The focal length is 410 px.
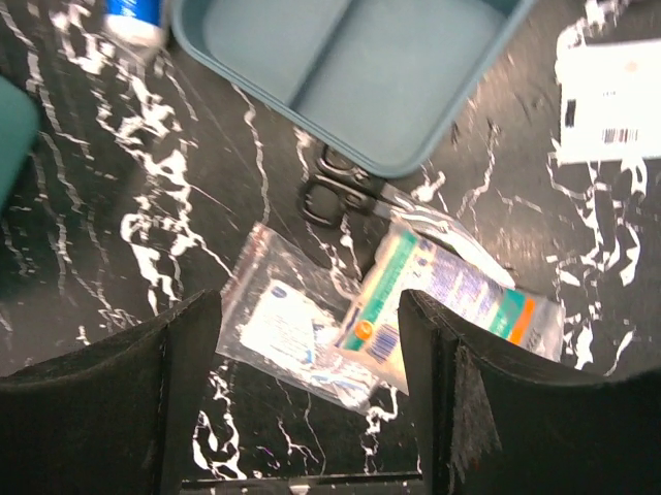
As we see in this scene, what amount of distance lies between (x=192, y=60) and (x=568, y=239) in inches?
9.89

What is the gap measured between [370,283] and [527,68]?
0.482 feet

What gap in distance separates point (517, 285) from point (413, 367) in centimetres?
15.4

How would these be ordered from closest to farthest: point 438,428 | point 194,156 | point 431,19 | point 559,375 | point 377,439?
point 559,375 → point 438,428 → point 431,19 → point 194,156 → point 377,439

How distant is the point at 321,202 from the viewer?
0.835 feet

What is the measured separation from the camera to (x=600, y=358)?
253mm

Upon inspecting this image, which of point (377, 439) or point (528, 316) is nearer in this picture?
point (528, 316)

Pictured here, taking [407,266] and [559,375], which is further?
[407,266]

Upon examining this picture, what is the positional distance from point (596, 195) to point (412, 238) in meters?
0.109

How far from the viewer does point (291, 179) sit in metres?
0.255

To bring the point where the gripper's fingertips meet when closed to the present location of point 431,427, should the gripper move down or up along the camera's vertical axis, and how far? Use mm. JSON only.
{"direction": "down", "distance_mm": 29}

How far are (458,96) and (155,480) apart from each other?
0.722 feet

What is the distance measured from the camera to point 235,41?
0.772 feet

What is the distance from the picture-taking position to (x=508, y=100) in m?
0.227

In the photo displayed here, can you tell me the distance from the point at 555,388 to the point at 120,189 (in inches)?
11.26

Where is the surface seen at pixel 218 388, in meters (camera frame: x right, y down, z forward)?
(-0.083, 0.101, 0.297)

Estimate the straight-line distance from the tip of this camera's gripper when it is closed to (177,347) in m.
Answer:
0.056

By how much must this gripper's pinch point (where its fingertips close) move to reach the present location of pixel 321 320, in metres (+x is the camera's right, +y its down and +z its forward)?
(0.002, 0.028, 0.113)

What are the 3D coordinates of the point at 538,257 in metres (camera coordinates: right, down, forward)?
(0.125, 0.004, 0.244)

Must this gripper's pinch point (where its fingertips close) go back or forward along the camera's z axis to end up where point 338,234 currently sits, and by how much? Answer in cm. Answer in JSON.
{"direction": "forward", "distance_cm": 10.9}

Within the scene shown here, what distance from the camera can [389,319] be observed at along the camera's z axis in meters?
0.219

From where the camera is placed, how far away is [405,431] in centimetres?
28.4

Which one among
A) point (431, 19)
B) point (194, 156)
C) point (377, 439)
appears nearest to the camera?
point (431, 19)

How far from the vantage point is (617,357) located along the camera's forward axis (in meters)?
0.251

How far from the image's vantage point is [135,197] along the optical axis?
272 mm

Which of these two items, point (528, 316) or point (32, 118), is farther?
point (32, 118)

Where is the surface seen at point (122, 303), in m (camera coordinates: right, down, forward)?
(-0.151, 0.038, 0.292)
